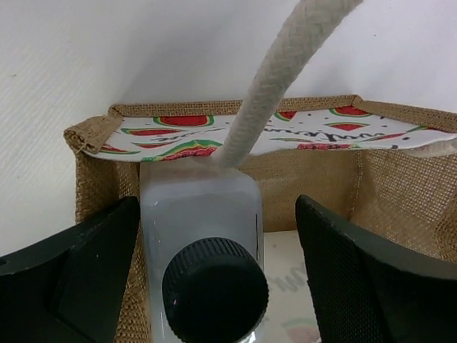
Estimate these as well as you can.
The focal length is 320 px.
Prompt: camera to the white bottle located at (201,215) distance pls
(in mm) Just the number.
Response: 121

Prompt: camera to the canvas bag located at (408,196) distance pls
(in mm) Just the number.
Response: 211

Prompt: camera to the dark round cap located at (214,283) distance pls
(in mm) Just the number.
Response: 105

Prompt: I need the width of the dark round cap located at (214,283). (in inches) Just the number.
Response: 1.4

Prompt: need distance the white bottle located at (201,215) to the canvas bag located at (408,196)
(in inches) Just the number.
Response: 6.4

